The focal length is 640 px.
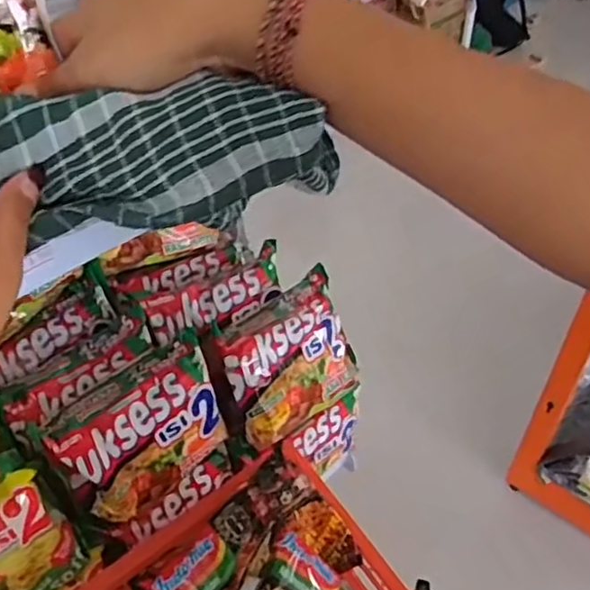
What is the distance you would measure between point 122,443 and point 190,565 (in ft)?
0.337

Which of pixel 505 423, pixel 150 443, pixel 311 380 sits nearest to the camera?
pixel 150 443

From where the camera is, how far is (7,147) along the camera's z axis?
0.935 feet

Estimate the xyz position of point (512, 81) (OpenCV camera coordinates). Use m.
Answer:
(0.087, -0.085, 0.263)

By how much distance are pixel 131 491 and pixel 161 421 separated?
2.52 inches

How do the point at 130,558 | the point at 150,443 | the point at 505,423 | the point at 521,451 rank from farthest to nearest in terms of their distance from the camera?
the point at 505,423 > the point at 521,451 > the point at 150,443 > the point at 130,558

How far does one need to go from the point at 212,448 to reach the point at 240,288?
146 mm

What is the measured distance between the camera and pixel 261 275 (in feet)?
1.959

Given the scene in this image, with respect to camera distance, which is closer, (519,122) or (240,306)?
(519,122)

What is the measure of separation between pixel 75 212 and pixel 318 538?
0.952 feet

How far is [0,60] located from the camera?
1.057 ft

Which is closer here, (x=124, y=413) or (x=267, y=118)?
(x=267, y=118)

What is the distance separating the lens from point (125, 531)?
503 millimetres

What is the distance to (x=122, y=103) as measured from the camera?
0.933 feet

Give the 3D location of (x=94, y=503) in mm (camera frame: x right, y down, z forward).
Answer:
(-157, 164, 494)

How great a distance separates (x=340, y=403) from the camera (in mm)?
598

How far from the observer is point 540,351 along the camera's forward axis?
1.492m

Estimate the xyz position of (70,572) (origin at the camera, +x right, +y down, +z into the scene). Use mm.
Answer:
(-167, 207, 467)

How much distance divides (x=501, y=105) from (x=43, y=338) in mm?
436

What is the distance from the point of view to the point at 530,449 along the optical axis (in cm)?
146.2

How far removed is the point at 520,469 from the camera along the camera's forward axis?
1.516 m

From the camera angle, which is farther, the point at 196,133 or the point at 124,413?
the point at 124,413

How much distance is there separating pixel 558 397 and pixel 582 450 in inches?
5.21
